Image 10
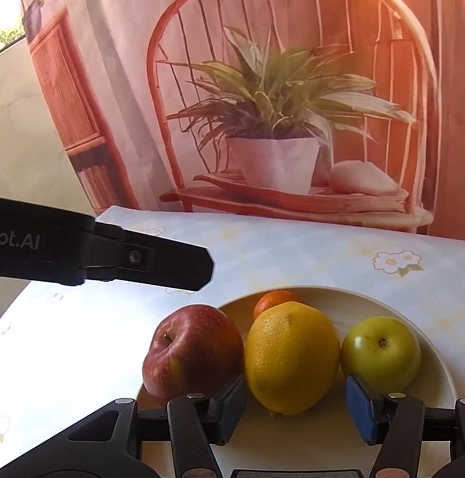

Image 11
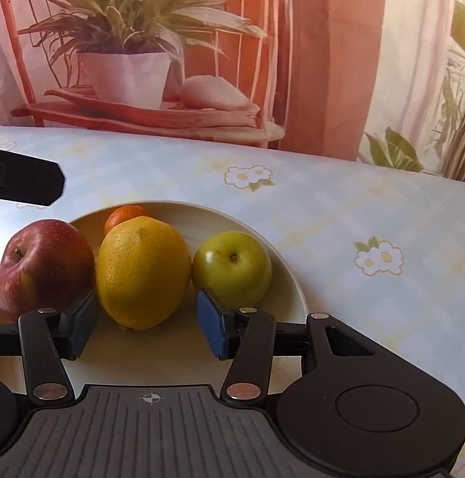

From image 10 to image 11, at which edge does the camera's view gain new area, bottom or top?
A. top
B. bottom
B. bottom
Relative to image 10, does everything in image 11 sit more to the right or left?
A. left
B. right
A. left
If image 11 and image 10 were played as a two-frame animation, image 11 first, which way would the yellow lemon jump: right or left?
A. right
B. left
A. right
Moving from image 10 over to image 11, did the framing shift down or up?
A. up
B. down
B. down
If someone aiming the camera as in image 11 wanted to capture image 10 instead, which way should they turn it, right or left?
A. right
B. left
B. left
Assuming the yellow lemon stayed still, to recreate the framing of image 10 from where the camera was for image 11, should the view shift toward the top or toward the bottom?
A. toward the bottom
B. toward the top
B. toward the top
